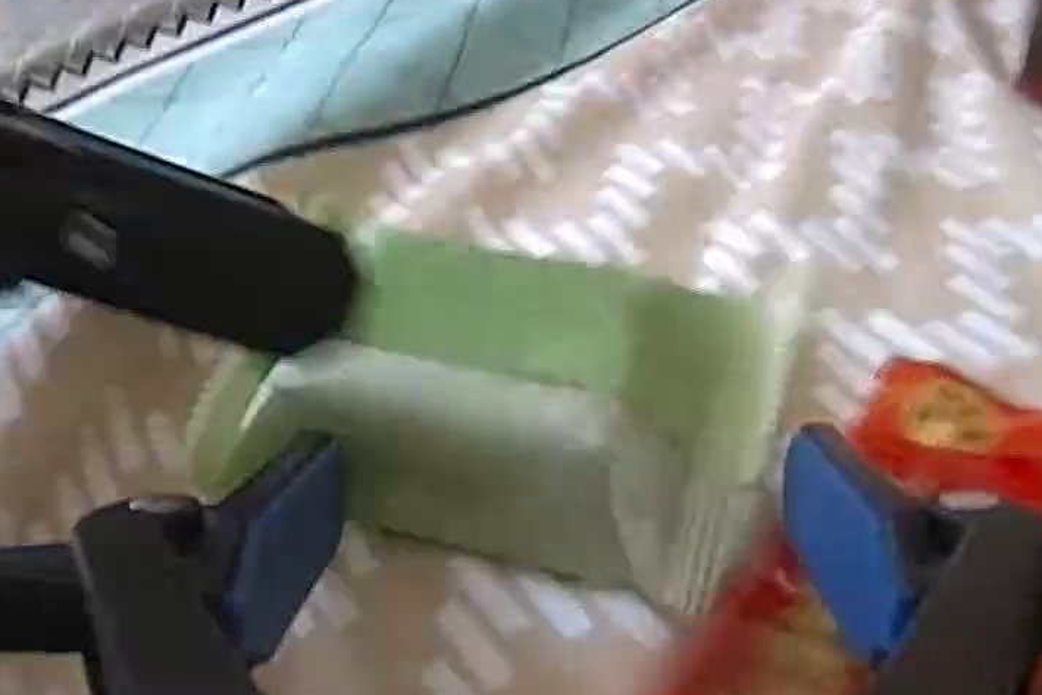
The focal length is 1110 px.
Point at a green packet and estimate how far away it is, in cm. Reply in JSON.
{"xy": [550, 415], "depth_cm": 14.3}
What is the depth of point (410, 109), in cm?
25.2
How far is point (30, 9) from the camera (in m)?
0.32
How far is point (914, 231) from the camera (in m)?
0.22
